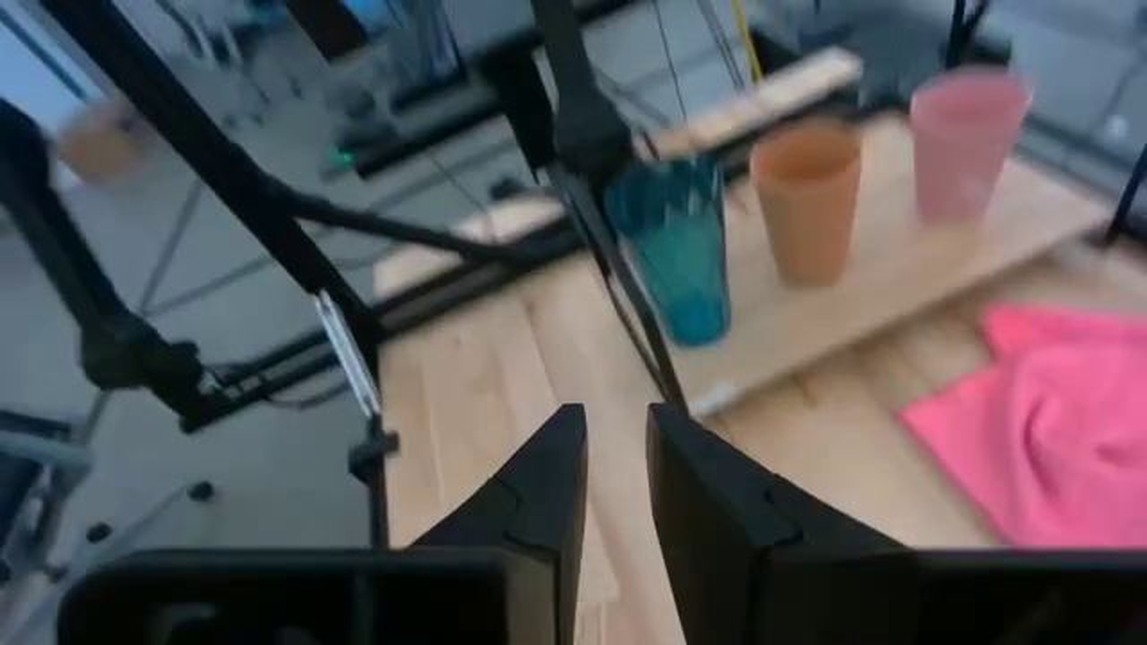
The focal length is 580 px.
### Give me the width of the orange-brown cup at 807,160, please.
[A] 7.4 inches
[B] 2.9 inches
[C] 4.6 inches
B

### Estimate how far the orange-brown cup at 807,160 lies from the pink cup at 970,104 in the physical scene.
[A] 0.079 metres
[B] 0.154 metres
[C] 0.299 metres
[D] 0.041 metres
B

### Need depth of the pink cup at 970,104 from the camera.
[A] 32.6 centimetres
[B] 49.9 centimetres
B

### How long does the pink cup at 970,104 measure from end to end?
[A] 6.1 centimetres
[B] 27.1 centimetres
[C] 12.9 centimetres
C

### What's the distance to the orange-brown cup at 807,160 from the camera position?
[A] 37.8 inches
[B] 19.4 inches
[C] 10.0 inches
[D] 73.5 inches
B

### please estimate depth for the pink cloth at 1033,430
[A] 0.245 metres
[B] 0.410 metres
B

